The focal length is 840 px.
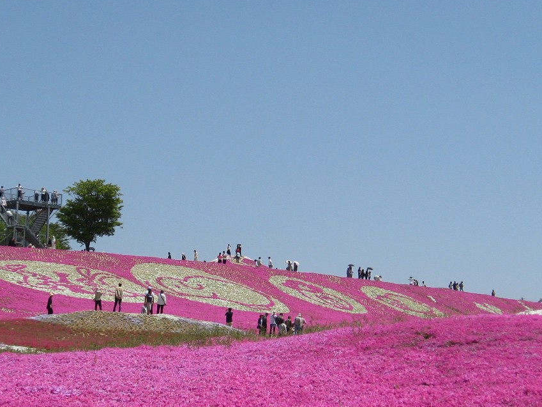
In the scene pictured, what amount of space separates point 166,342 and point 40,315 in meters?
11.8

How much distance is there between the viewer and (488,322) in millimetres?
23645

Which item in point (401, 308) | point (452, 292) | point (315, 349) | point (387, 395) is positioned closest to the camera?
point (387, 395)

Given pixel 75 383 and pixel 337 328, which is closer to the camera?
pixel 75 383

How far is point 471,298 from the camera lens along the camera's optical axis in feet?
251

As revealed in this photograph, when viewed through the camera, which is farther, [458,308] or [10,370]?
[458,308]

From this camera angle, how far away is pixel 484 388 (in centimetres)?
1780

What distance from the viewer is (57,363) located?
72.2ft

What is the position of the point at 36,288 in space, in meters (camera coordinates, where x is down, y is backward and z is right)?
(4.97, -48.25, -13.68)

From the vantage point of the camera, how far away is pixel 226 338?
29.3 metres

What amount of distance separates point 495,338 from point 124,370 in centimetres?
951

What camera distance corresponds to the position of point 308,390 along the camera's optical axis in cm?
1917

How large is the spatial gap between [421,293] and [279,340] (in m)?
48.8

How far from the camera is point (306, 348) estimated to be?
23.7 m

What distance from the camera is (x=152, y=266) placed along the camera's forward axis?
200ft

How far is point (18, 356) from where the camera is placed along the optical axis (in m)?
23.3

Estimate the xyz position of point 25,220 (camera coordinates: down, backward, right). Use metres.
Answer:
(1.37, -67.56, -20.01)

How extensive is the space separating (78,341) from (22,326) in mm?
4391

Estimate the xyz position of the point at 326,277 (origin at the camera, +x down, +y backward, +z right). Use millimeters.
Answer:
(6276, -71248, 4646)

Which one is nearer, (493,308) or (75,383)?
(75,383)

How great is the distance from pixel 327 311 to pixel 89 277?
52.8 ft

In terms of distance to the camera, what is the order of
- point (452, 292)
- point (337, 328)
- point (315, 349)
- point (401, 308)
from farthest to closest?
point (452, 292), point (401, 308), point (337, 328), point (315, 349)

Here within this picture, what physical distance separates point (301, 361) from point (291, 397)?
11.5 feet
